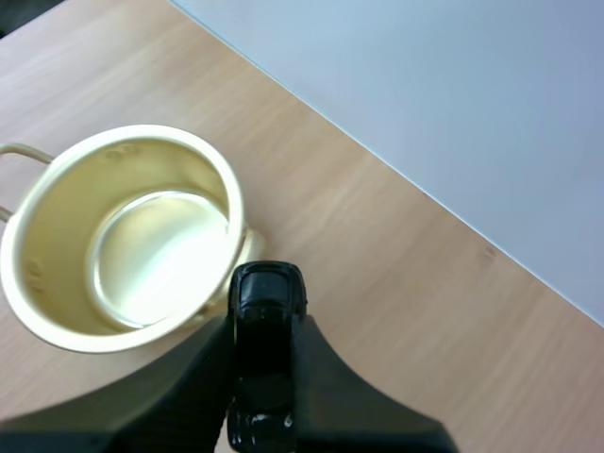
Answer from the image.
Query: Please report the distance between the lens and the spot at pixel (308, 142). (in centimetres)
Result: 33.4 cm from the camera.
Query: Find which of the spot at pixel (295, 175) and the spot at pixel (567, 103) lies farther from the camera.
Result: I'd go with the spot at pixel (295, 175).
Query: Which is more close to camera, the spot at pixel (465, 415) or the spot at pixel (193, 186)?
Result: That's the spot at pixel (465, 415).
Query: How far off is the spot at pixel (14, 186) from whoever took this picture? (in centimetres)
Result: Estimated at 32.9 cm.
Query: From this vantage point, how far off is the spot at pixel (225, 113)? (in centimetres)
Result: About 34.7 cm.
